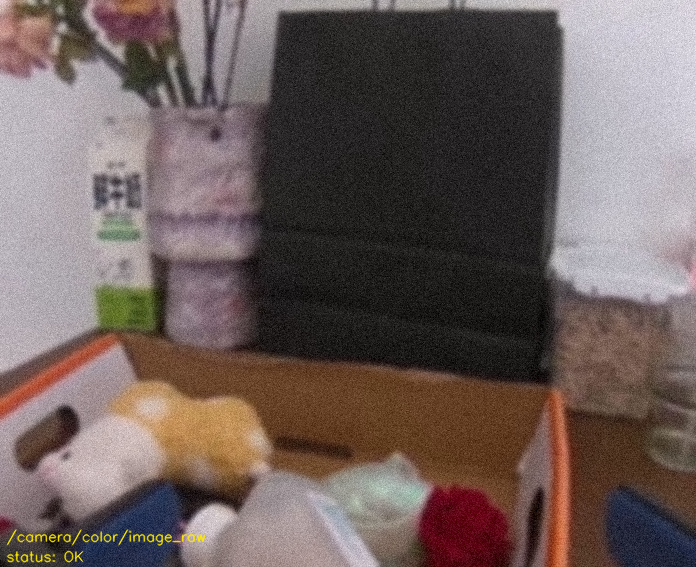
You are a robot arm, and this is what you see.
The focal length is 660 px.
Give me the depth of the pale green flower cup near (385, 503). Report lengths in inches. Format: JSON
{"answer_in": 12.2}
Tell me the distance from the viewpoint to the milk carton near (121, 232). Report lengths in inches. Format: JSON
{"answer_in": 26.3}
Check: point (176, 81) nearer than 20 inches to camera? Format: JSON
{"answer": false}
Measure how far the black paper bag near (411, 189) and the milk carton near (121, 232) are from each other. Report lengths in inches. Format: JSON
{"answer_in": 12.7}
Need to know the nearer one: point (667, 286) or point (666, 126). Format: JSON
{"answer": "point (667, 286)"}
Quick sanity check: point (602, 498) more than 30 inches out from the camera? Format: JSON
{"answer": false}
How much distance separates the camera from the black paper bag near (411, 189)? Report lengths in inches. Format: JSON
{"answer_in": 20.8}
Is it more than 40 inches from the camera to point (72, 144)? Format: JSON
{"answer": false}
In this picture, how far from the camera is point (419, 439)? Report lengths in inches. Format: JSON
{"answer_in": 17.2}
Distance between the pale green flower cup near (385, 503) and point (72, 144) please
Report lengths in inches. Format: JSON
{"answer_in": 26.5}
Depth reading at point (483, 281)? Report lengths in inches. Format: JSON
{"answer_in": 20.4}
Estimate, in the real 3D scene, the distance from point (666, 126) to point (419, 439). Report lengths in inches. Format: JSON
{"answer_in": 14.2}
